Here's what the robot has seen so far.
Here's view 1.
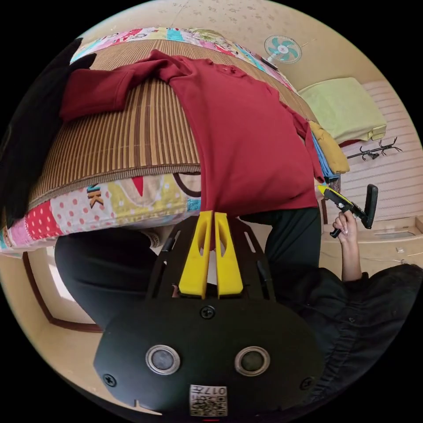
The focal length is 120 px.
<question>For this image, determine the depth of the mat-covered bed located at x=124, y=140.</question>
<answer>Maybe 0.145 m.</answer>
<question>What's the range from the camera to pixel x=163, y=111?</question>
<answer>About 0.178 m.</answer>
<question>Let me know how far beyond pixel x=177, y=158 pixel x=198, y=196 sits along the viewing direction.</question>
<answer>By about 0.033 m.</answer>
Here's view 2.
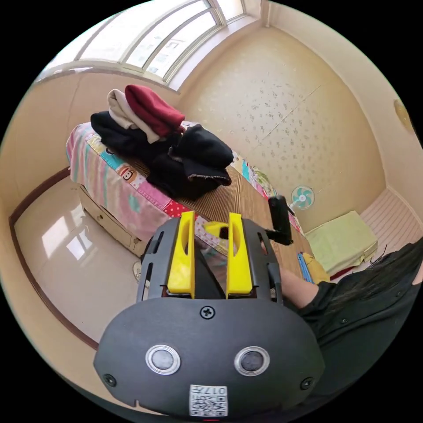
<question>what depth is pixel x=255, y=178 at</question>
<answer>Roughly 1.512 m.</answer>
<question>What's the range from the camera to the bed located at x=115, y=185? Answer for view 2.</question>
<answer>Estimated at 0.373 m.</answer>
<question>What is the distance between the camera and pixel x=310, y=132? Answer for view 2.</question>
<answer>1.272 m, roughly.</answer>
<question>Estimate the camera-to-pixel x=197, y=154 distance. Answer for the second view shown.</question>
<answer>Somewhere near 0.369 m.</answer>
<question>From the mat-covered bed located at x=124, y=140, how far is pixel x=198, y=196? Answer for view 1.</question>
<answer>approx 0.159 m</answer>
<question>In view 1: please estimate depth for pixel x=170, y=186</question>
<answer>It's about 0.185 m away.</answer>
